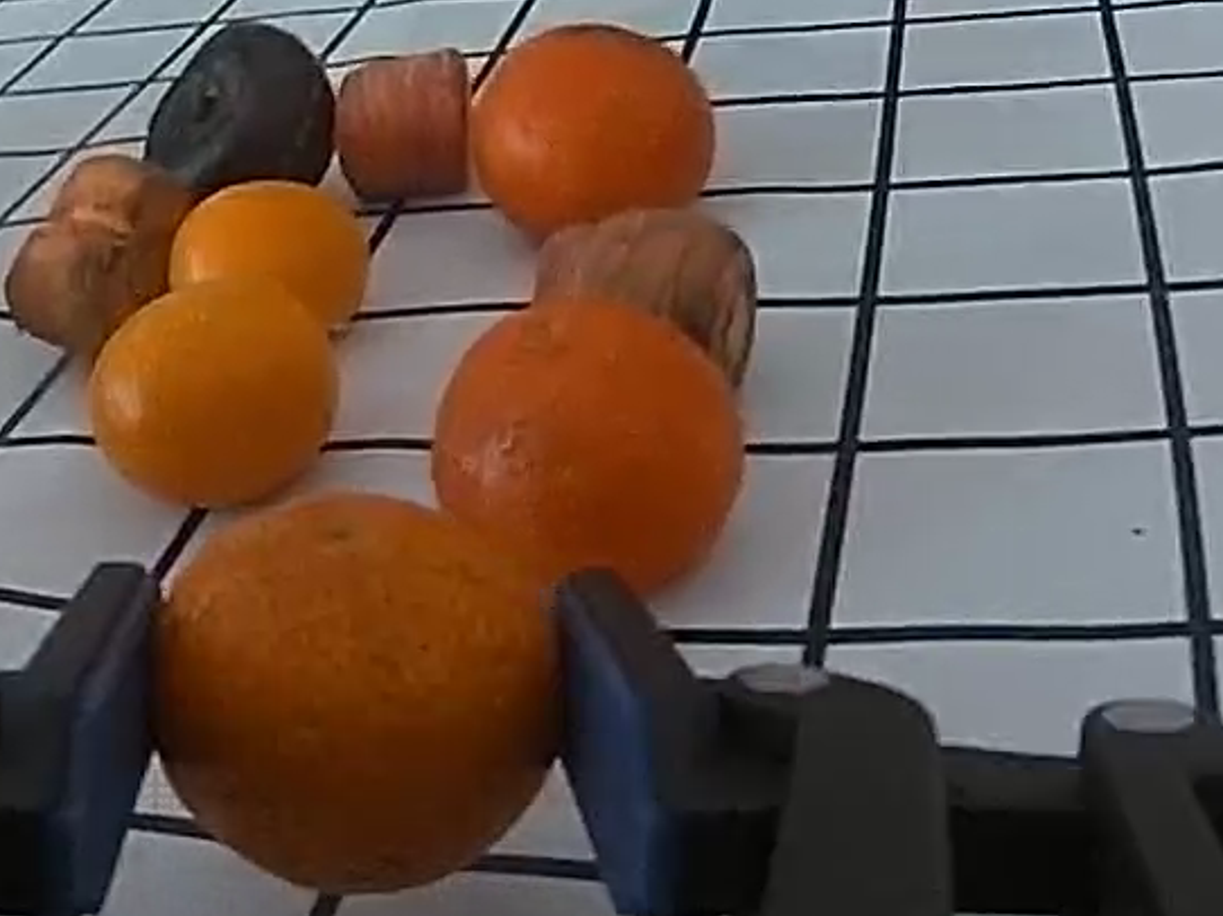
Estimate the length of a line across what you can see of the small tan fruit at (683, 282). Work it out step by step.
Real size ~ 3.0 cm
Endpoints: (566, 230), (755, 315)
Size in the image = sqrt((755 - 566)**2 + (315 - 230)**2) = 207 px
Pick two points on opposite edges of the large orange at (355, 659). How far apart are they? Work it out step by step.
Real size ~ 3.1 cm
Endpoints: (355, 495), (355, 892)
Size in the image = 892 - 495 = 397 px
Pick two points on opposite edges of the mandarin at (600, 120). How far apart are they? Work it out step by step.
Real size ~ 4.2 cm
Endpoints: (472, 151), (707, 95)
Size in the image = sqrt((707 - 472)**2 + (151 - 95)**2) = 242 px
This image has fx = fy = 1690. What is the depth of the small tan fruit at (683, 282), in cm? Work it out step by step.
Depth = focal length * real size / size in the image = 1690 * 3.0 / 207 = 24.5 cm
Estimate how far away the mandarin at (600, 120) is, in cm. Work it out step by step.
Depth = focal length * real size / size in the image = 1690 * 4.2 / 242 = 29.3 cm
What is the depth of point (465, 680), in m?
0.118
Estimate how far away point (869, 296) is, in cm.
26.6
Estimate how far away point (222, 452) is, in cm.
24.1
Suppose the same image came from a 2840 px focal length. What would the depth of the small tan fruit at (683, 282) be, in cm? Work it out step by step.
Depth = focal length * real size / size in the image = 2840 * 3.0 / 207 = 41.2 cm
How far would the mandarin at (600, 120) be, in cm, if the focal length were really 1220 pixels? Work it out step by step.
Depth = focal length * real size / size in the image = 1220 * 4.2 / 242 = 21.2 cm
